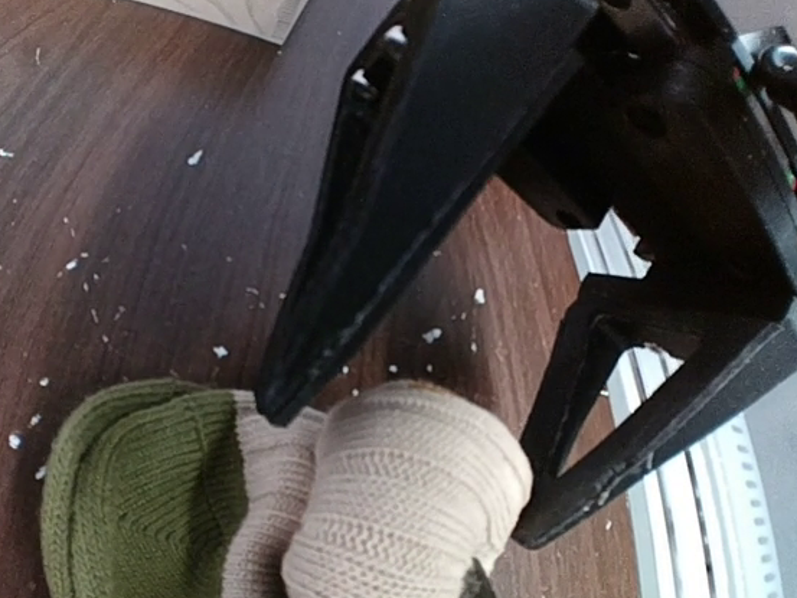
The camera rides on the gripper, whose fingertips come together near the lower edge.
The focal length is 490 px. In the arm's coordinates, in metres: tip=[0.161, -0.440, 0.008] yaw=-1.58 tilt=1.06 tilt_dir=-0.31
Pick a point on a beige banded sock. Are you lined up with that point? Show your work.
Beige banded sock: pixel (277, 454)
Where the gripper would land if lowered straight down: (389, 579)
Offset right in the image ~ -0.027 m
Offset up in the image ~ 0.024 m
Image right, in the arm's axes = (cos(yaw), sin(yaw)) = (cos(-1.58), sin(-1.58)) = (-0.009, -1.000)
Image up, in the arm's axes = (-sin(yaw), cos(yaw)) = (1.000, -0.009)
Move = offset right * image right + offset up * image up = -0.027 * (-0.009, -1.000) + 0.024 * (1.000, -0.009) = (0.024, 0.027) m
Goal = tip + move = (0.161, -0.440) + (0.024, 0.027) = (0.185, -0.413) m
Length of the move = sqrt(0.024**2 + 0.027**2) = 0.036 m
Lined up (within 0.02 m)? 0.036 >= 0.02, so no
